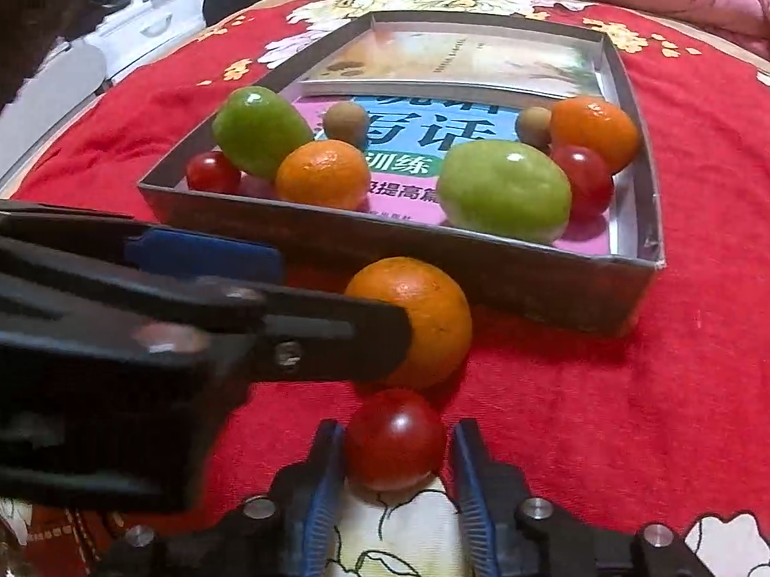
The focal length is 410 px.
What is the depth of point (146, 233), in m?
0.11
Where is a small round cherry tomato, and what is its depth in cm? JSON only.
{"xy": [396, 437], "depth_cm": 10.8}
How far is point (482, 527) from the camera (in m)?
0.08
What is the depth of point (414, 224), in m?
0.12
